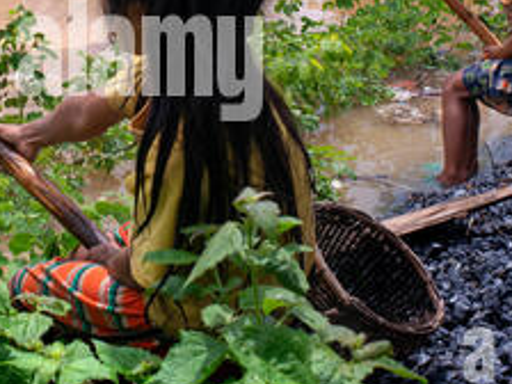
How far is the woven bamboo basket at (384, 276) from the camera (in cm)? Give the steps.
Edges: (315, 203), (421, 343)
Real size ~ 36.9 cm
Size in pixels = sqrt((421 - 315)**2 + (343 - 203)**2) = 176 px
Focal length ~ 800 px
Depth = focal length * real size / size in pixels = 800 * 36.9 / 176 = 167.7 cm
